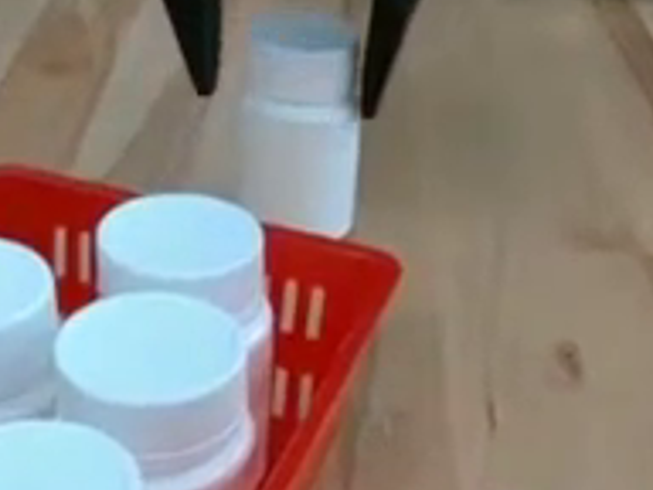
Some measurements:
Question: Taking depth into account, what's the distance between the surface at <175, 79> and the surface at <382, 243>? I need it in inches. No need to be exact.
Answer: 6 in

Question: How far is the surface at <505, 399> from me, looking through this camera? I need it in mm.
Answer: 324 mm

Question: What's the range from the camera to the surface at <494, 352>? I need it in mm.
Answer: 344 mm

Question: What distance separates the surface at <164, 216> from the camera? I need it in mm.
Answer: 257 mm

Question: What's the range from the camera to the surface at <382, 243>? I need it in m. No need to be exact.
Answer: 0.40 m

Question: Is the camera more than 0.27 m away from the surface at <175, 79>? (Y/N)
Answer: Y

